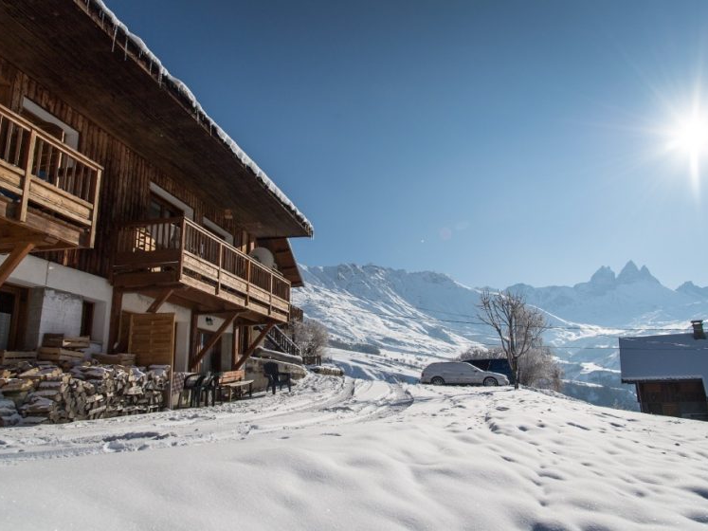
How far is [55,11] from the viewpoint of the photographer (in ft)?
24.4

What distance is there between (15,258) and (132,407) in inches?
138

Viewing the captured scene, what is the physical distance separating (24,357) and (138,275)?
2.92 meters

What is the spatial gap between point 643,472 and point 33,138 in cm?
812

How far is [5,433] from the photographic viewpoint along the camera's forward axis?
569 cm

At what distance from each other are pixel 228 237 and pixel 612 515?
15.2 m

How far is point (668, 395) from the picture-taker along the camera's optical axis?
109 feet

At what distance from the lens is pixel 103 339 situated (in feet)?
33.7

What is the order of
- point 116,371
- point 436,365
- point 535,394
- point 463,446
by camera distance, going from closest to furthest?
point 463,446 → point 116,371 → point 535,394 → point 436,365

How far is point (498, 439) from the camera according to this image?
4894 mm

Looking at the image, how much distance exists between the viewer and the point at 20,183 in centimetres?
657

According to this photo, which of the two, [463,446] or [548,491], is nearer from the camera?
[548,491]

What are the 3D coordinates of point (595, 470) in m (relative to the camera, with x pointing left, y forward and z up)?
(-1.96, 3.97, -1.67)

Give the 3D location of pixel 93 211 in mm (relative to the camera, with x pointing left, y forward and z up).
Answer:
(4273, 8093, 877)

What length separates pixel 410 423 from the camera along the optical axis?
5643 mm

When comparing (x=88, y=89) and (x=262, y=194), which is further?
(x=262, y=194)

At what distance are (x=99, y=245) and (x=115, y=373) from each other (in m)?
3.05

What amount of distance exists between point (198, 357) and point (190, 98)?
7.05 m

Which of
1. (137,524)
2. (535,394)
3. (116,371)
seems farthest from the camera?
(535,394)

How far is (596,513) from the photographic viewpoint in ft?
9.32

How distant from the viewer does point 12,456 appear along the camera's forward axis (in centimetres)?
402

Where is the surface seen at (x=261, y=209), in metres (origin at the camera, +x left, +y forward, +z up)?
(3.01, 15.96, 1.83)
